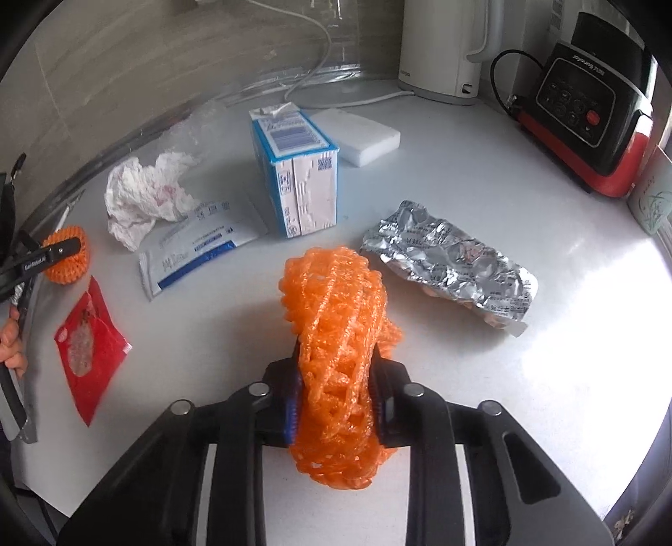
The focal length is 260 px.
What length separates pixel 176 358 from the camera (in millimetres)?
139

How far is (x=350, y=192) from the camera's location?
0.673ft

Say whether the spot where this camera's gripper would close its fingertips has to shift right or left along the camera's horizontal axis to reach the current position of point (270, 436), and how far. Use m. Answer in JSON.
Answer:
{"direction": "left", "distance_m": 0.020}

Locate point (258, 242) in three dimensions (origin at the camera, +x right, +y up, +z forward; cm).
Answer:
(-5.7, 2.5, 18.4)

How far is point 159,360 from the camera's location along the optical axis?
138 millimetres

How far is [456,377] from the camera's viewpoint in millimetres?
125

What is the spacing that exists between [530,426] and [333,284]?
0.477 ft

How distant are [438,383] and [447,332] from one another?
0.031m

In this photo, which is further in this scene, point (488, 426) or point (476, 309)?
point (476, 309)

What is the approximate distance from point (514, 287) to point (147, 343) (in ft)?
0.819

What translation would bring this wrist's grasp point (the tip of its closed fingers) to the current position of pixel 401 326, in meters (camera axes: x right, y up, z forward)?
(0.037, 0.008, 0.014)

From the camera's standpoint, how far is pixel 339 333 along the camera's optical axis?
95 millimetres

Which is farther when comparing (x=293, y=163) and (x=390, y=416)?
(x=293, y=163)

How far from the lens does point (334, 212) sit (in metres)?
0.175

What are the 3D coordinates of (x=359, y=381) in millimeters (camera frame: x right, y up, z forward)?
(9, -38, 88)

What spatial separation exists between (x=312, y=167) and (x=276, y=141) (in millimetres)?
30

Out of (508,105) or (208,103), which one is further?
(508,105)

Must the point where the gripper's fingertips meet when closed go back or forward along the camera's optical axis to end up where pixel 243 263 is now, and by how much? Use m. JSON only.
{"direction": "forward", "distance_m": 0.045}

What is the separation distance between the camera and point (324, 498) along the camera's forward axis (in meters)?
0.096

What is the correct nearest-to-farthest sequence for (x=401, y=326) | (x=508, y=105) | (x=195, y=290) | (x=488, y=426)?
1. (x=488, y=426)
2. (x=401, y=326)
3. (x=195, y=290)
4. (x=508, y=105)

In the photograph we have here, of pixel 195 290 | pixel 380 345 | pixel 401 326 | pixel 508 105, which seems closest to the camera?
pixel 380 345

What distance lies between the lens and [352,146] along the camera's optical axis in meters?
0.213

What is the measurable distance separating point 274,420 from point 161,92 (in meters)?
0.523

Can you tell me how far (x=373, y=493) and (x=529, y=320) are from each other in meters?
0.143

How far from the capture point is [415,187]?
20.5cm

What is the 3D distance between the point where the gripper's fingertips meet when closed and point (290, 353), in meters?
0.029

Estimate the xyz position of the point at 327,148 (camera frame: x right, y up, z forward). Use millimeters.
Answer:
(-4, 72, 134)
